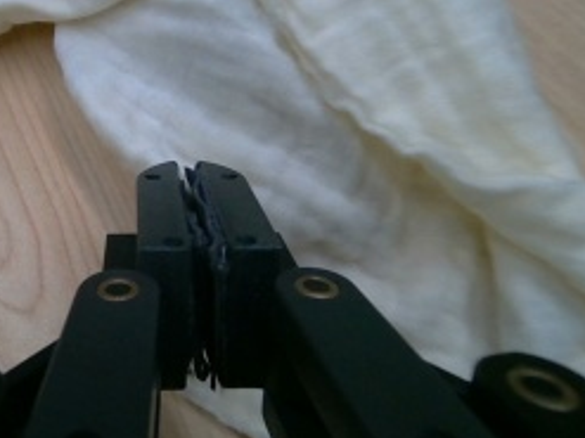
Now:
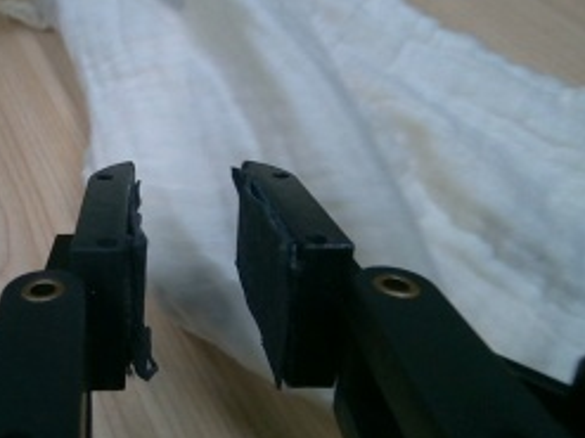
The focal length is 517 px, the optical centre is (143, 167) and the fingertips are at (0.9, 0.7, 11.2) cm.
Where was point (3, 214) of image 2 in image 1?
[34, 232]
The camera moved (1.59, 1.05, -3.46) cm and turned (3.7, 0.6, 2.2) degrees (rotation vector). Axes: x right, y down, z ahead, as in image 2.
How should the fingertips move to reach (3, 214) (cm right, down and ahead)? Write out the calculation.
Match in image 1: (34, 232)
Lens distortion: small
Corrected for the turn = (34, 232) rotated by (-3.7, -0.6, -2.2) degrees = (30, 271)
Disparity in y = 271 − 214 = 57 px
Pixels from centre = 271 − 167 = 104 px
Depth = (focal length × move down − pixels from centre × move ahead) ÷ disparity = (517 × 1.05 − 104 × (-3.46)) ÷ 57 = (542.85 − (-359.84)) ÷ 57 = 902.69 ÷ 57 = 15.8 cm
Right of the camera = (x − centre x) × depth ÷ focal length = (3 − 143) × 15.8 ÷ 517 = -4.3 cm
Down from the camera = (y − centre y) × depth ÷ focal length = (214 − 167) × 15.8 ÷ 517 = 1.4 cm
Offset = (right, down, depth) − fingertips = (-4.3, 1.4, 15.8) − (0.9, 0.7, 11.2) = (-5.2, 0.7, 4.6) cm
If I closed now, would that point be between the fingertips? no
